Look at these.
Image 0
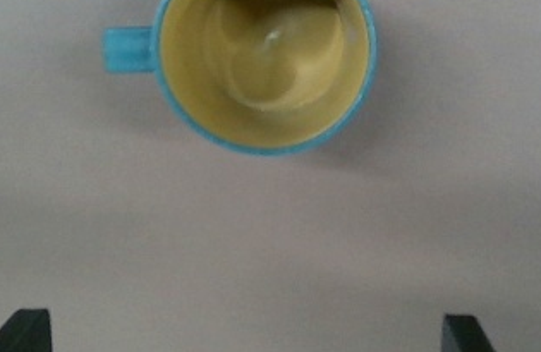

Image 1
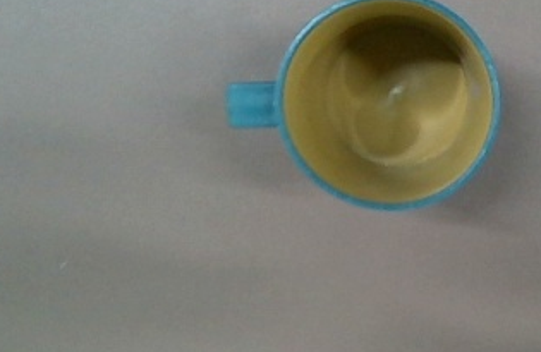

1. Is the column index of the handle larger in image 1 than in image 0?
yes
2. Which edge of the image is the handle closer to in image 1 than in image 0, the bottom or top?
bottom
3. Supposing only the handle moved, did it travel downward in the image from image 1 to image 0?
no
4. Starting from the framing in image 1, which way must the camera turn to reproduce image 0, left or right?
right
